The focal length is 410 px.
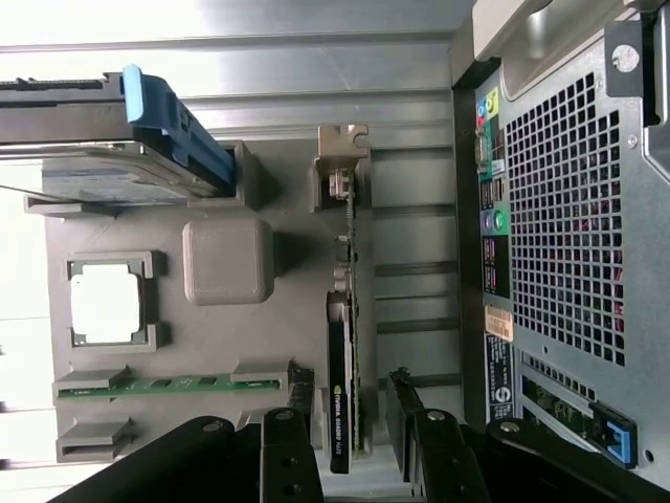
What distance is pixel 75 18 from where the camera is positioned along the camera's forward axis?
0.276 metres

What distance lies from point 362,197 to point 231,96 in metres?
0.113

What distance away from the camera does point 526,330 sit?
0.216 m

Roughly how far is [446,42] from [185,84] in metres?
0.181

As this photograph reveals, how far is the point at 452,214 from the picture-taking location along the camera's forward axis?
11.25 inches

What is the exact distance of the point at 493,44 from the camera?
0.212 m

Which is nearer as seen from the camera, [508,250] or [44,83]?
[44,83]

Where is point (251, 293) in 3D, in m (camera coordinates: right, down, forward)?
(-0.028, 0.013, 0.139)

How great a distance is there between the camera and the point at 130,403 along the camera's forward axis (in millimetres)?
275

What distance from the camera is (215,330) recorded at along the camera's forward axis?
0.910 ft

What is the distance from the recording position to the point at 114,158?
13.7cm

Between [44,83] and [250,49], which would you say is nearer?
[44,83]

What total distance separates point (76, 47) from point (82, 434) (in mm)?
255

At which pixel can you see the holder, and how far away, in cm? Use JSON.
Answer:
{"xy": [293, 304], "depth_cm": 28.0}

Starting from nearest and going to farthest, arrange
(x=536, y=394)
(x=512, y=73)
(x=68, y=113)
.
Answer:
(x=68, y=113)
(x=512, y=73)
(x=536, y=394)

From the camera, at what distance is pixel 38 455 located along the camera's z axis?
0.282 metres

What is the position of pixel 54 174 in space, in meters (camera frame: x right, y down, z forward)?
(-0.109, -0.032, 0.158)

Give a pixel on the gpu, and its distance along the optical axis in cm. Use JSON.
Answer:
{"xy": [343, 367], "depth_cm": 20.5}
